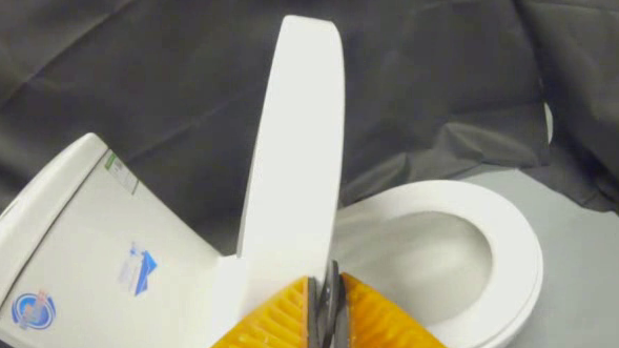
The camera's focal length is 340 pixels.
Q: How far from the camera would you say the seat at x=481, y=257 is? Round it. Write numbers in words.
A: Seventeen inches.
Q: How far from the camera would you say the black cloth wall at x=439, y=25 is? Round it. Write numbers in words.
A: Thirty-three inches.
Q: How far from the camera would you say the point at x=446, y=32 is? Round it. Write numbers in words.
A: Thirty-three inches.
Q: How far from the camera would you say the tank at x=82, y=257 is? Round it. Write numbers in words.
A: Twelve inches.
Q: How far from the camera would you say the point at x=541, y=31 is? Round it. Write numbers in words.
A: Twenty-five inches.
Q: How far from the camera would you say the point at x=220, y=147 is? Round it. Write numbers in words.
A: Thirty-nine inches.
